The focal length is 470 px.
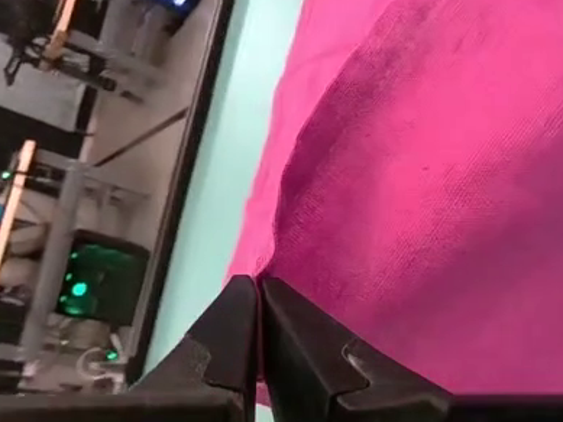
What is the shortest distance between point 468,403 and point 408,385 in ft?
0.087

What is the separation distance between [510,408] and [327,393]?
1.08 inches

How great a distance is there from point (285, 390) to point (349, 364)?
0.019 meters

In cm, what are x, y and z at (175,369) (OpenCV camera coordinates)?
(-1.5, 2.2, 6.3)

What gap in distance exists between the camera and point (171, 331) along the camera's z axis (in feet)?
1.392

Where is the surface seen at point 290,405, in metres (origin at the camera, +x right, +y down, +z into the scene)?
(0.001, 0.033, 0.079)

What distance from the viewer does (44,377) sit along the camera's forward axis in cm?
256.4

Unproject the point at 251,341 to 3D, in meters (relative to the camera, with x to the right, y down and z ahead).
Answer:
(-0.005, 0.021, 0.076)

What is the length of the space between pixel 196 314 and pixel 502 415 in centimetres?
37.2

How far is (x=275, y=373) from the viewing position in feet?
0.286

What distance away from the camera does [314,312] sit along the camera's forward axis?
0.284ft

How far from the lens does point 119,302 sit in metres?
2.499

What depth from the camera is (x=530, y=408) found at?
0.038 metres

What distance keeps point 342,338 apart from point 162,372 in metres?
0.029

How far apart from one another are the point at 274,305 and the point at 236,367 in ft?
0.087

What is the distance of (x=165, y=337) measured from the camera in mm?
430

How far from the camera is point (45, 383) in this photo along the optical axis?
2.567 metres

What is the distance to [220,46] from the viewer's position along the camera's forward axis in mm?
488
